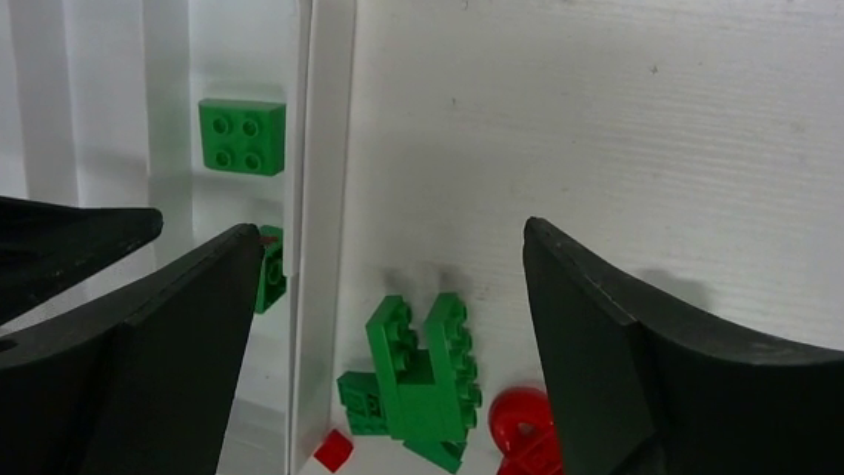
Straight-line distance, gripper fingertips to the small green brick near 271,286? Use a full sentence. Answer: The Euclidean distance from the gripper fingertips to the small green brick near 271,286 is 162 mm.
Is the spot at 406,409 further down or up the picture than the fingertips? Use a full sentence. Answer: The spot at 406,409 is further down in the picture.
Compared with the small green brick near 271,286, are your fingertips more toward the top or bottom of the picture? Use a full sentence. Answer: The fingertips are nearer the top of the picture than the small green brick near 271,286.
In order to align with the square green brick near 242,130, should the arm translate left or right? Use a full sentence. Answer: To center on the square green brick near 242,130, the arm must translate left.
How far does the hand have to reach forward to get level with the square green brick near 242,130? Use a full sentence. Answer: In the gripper's forward direction, the gap from the tips to the square green brick near 242,130 measures 103 mm.
